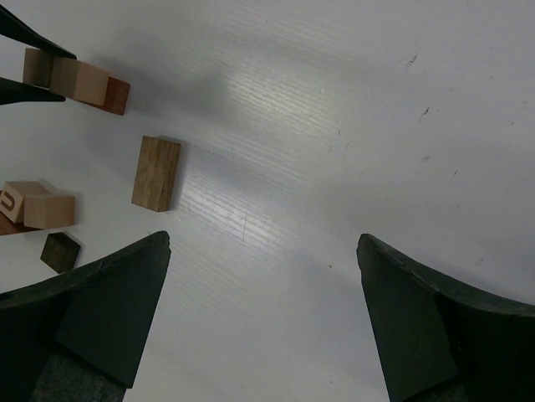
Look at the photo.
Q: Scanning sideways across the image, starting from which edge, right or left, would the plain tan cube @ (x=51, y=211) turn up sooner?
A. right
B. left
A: B
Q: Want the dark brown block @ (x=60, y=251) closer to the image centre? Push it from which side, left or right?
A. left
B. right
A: A
